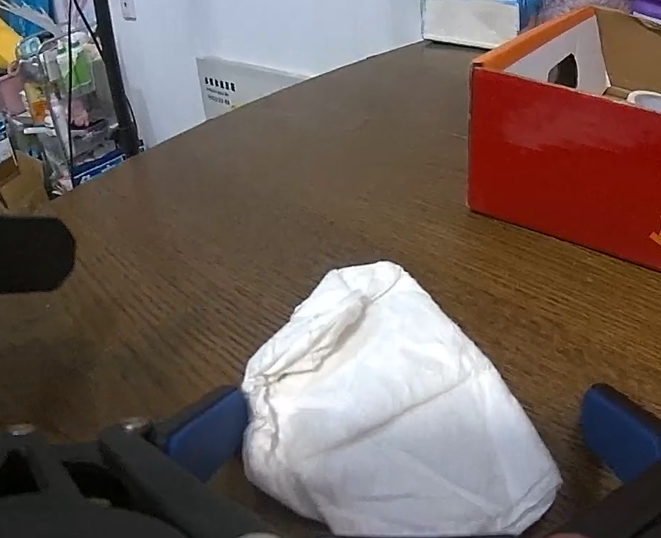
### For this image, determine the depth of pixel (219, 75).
about 1.104 m

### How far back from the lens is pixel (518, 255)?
about 0.211 m

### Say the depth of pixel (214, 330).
about 0.197 m

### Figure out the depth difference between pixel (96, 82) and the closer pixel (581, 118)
about 1.271 m

